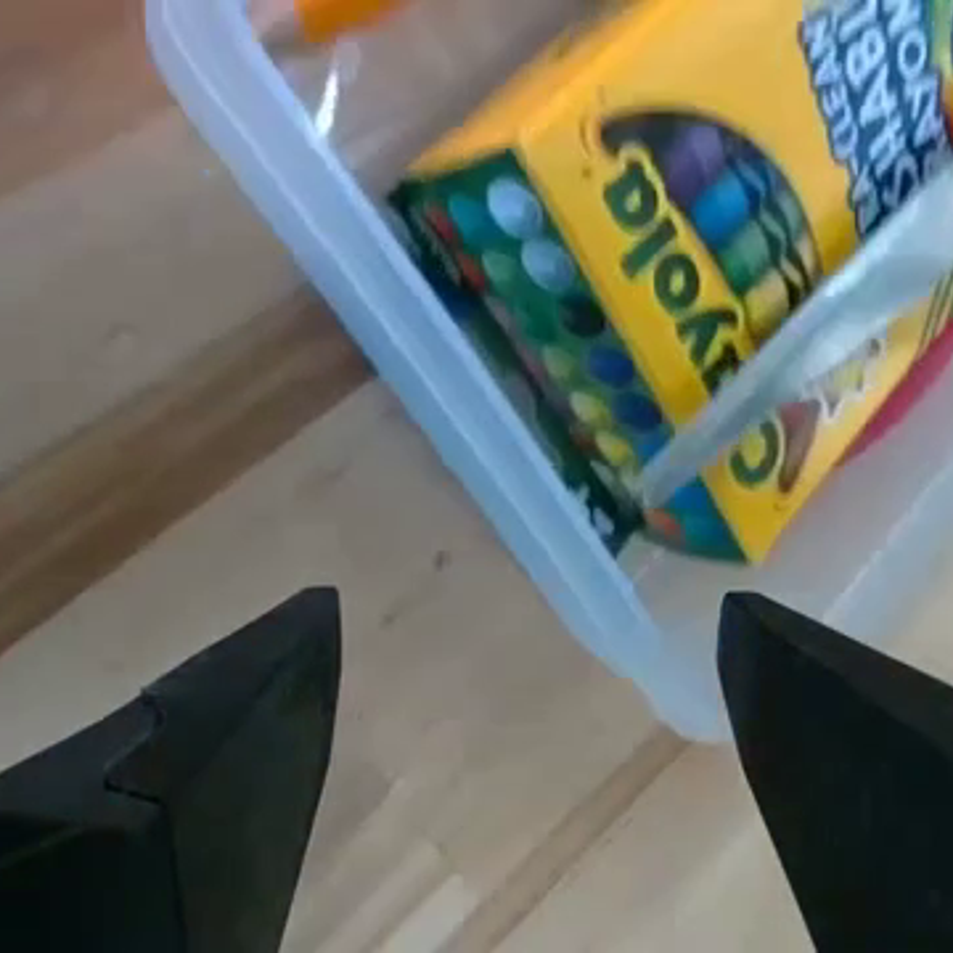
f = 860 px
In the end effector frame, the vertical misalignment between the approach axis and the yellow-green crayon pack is 57 mm up.
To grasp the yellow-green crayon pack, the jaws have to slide right.
